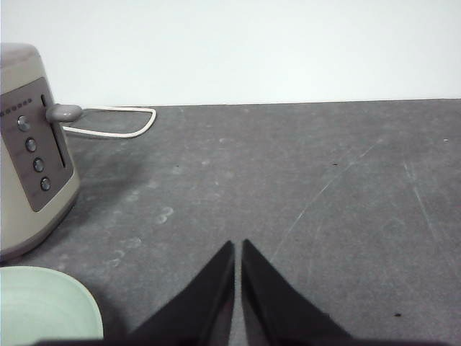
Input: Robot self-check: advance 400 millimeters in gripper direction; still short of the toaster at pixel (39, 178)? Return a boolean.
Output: false
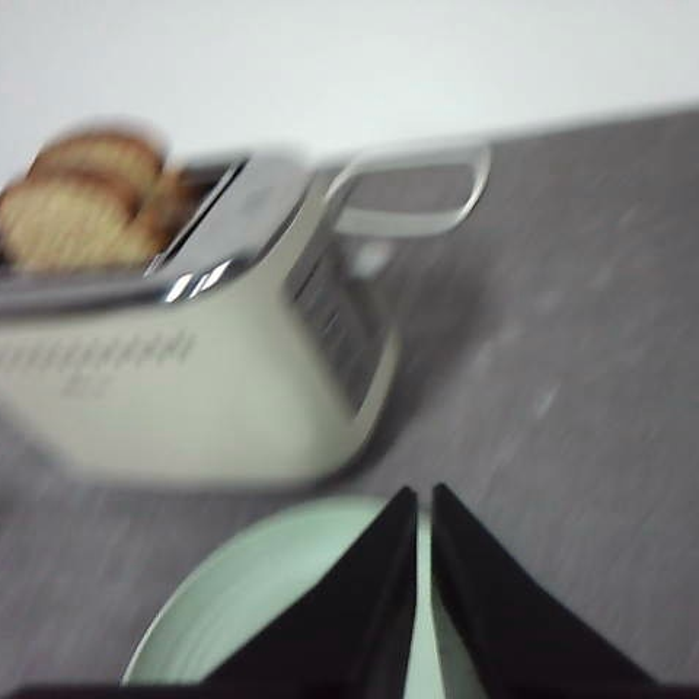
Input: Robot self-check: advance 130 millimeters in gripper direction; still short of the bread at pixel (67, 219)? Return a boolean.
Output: true
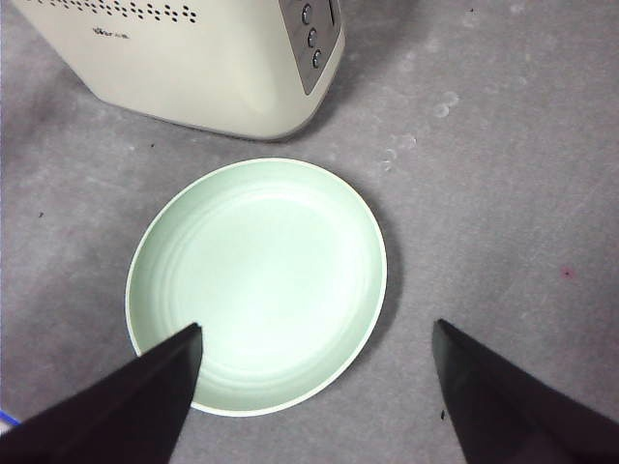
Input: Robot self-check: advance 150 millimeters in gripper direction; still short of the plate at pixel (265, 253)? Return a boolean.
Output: true
